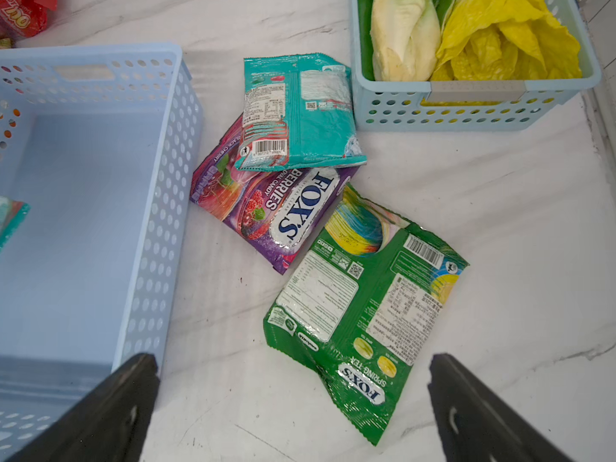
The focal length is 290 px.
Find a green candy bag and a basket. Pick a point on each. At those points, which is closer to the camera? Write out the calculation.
Green candy bag: at (356, 307), depth ≈ 26.2 cm
Basket: at (387, 103), depth ≈ 29.1 cm
Depths: 26.2 < 29.1
Closer to the camera: green candy bag
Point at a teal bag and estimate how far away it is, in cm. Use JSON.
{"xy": [296, 121], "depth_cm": 30.9}
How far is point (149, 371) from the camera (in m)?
0.09
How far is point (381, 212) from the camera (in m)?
0.29
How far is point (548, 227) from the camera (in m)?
0.29
